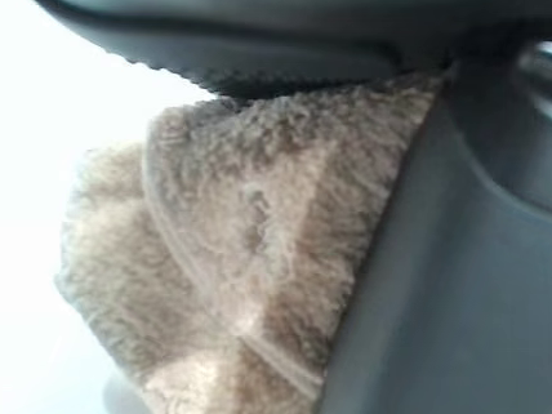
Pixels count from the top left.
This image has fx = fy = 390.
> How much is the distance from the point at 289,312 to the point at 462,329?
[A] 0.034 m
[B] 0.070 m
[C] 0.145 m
[A]
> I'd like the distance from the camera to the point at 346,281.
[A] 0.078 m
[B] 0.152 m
[A]
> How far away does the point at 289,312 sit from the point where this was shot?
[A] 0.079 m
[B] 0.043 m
[A]
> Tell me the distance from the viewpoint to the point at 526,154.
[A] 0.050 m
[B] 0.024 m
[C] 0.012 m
[A]
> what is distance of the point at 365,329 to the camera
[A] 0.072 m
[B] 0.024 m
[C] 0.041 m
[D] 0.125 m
[A]
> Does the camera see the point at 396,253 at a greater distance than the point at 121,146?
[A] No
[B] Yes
[A]
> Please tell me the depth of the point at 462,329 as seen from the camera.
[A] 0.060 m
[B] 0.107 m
[A]
